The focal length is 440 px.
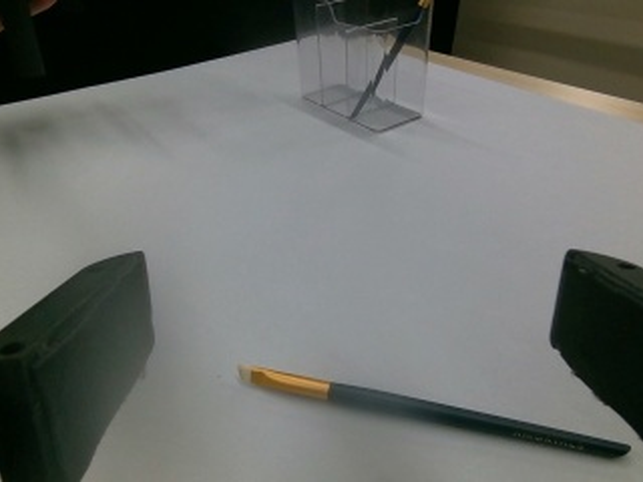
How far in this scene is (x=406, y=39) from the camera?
0.35 meters

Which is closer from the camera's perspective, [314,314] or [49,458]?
[49,458]

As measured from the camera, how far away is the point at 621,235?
255 mm

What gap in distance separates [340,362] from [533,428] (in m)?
0.08

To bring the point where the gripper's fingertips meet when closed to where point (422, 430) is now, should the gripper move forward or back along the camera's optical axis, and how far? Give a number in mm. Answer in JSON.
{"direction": "forward", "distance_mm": 58}

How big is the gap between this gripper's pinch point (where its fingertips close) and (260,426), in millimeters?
99

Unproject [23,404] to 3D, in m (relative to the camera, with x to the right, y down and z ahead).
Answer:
(-0.034, 0.019, 0.048)

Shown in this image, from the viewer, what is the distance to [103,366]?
0.06 meters

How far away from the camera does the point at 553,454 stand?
16.0 centimetres

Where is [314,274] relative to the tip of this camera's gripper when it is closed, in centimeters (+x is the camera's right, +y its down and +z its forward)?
(-1.1, 1.2, 13.3)

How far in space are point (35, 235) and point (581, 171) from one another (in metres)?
0.39

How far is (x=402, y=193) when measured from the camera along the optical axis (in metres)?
0.31

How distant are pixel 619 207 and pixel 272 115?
0.989 feet

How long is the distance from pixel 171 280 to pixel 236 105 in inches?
10.62

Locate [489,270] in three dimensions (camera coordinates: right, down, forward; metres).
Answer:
(0.091, 0.016, 0.240)

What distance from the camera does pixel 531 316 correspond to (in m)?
0.21

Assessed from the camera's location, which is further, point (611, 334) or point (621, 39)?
point (621, 39)

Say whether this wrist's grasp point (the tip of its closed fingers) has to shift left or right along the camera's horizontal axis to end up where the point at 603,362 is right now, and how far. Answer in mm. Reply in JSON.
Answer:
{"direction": "right", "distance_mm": 45}

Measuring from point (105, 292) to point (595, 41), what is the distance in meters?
1.57

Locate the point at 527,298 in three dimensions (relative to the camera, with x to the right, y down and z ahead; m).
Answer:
(0.104, 0.029, 0.221)

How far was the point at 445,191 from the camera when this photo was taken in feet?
1.00

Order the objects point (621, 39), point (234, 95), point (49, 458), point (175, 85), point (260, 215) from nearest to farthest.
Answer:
point (49, 458), point (260, 215), point (234, 95), point (175, 85), point (621, 39)

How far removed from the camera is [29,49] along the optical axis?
383mm

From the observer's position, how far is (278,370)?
0.20 m

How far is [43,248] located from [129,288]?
26.1 cm

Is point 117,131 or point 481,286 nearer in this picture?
point 481,286

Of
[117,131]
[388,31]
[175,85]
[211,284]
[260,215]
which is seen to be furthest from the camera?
[175,85]
